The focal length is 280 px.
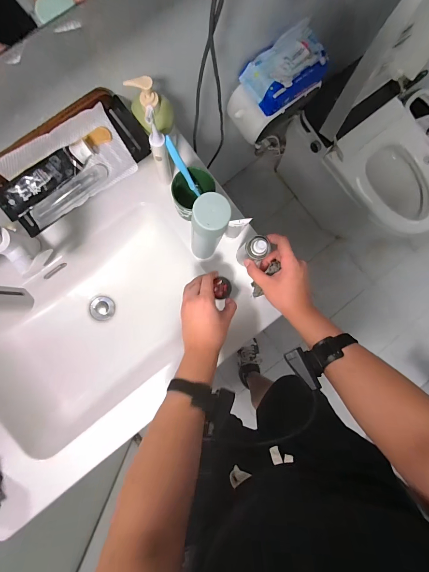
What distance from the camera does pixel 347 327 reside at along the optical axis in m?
1.580

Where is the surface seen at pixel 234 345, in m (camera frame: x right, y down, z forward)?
(0.043, 0.131, 0.622)

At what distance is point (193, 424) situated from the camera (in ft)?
1.263

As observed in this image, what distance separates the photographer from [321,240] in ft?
4.389

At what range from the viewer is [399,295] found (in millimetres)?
1495

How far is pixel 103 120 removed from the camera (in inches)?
18.45

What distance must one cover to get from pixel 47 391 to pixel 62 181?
480 millimetres

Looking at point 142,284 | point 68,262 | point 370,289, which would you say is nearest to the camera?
point 68,262

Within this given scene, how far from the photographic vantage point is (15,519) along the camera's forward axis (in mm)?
554

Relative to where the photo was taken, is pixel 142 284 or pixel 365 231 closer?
pixel 142 284

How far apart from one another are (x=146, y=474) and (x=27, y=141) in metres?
0.499

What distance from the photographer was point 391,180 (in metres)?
1.141

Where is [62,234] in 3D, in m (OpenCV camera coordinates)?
(-0.321, -0.109, 0.590)

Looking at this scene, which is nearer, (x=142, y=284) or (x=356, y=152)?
(x=142, y=284)

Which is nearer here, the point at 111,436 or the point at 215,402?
the point at 215,402

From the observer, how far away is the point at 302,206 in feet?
4.516

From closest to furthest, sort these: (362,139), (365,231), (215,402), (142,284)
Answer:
(215,402)
(142,284)
(362,139)
(365,231)

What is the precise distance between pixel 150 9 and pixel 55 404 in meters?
0.785

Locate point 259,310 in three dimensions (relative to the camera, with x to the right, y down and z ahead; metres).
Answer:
(0.100, 0.054, 0.618)

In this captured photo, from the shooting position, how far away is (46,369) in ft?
2.165

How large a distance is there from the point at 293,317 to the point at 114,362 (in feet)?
1.580

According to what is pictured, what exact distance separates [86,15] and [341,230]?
1204 mm

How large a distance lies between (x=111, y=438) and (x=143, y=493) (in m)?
0.320
